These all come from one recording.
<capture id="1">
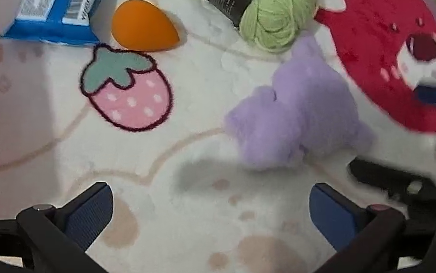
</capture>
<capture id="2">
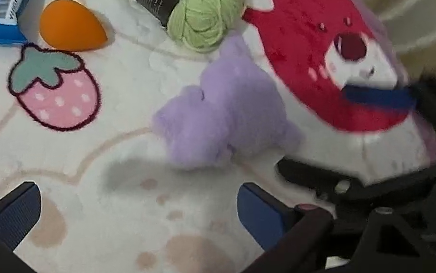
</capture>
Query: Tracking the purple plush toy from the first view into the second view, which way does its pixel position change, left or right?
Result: Left
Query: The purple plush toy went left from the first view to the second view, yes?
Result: Yes
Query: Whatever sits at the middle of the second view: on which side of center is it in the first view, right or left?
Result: Right
